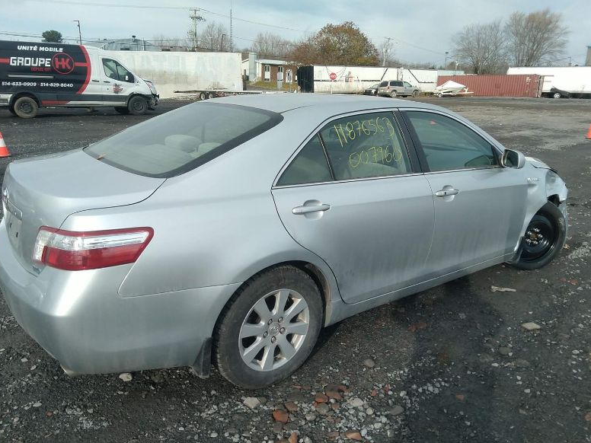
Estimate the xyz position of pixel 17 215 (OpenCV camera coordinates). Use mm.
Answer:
(-1479, -30, 2528)

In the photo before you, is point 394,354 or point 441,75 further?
point 441,75

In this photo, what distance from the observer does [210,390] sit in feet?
8.92

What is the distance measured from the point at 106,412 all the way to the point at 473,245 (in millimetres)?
2760

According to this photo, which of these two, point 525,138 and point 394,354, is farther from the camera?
point 525,138

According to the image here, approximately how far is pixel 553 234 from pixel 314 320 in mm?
2881

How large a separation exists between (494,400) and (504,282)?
5.94 feet

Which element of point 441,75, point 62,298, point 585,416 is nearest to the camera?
point 62,298

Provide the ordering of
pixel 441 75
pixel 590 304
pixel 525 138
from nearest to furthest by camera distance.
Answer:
pixel 590 304
pixel 525 138
pixel 441 75

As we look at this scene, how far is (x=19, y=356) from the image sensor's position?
2965 millimetres

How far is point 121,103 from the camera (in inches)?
776

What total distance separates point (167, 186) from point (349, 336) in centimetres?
171

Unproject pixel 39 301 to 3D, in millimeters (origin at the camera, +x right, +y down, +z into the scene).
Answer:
(-1196, 376, 2221)

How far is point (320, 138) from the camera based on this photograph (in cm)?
293

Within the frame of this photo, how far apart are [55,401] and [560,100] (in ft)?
168

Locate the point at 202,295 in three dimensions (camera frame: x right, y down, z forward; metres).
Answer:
(-0.46, 0.36, 2.34)

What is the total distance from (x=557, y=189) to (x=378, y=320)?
2.26m

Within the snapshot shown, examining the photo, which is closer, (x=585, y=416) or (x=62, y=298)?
(x=62, y=298)

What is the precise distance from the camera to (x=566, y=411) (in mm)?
2601

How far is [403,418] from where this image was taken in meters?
2.54

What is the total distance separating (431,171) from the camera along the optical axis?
3.39 metres

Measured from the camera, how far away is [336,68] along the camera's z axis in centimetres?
4830

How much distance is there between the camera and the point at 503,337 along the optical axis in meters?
3.36
